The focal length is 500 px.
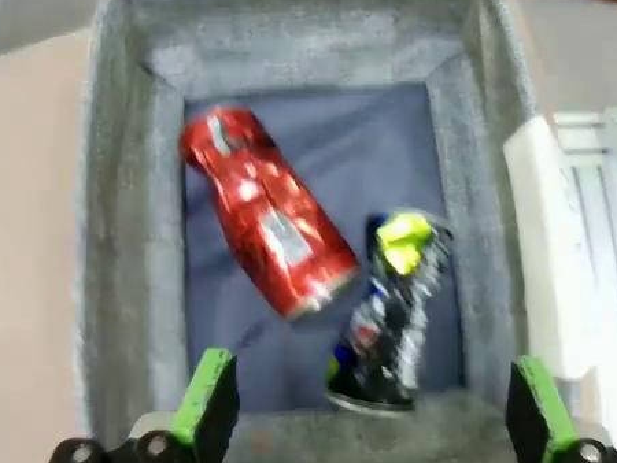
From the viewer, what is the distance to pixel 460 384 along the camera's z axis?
0.27m

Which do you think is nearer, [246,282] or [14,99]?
[246,282]

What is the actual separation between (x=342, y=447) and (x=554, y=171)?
0.18 metres

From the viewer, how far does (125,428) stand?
223mm

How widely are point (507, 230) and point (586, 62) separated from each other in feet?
4.11

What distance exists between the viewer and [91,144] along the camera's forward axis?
0.22m

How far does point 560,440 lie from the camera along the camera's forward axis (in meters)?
0.09

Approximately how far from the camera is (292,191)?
10.46 inches

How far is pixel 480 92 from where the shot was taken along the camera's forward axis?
285 millimetres

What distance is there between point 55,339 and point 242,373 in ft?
0.44

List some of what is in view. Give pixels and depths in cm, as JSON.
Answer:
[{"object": "dark can", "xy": [390, 310], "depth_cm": 24.3}, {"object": "red can", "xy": [265, 211], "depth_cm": 25.7}, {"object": "basket", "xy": [107, 248], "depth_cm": 23.7}]

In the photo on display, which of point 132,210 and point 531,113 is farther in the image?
point 132,210

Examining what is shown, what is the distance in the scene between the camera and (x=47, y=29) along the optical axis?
51.75 inches

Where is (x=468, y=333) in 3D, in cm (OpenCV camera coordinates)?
(9.3, 6.0, 27.6)

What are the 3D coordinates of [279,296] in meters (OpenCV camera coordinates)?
(-0.015, 0.033, 0.249)

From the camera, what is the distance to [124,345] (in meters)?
0.24

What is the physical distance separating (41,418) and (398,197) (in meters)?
0.28
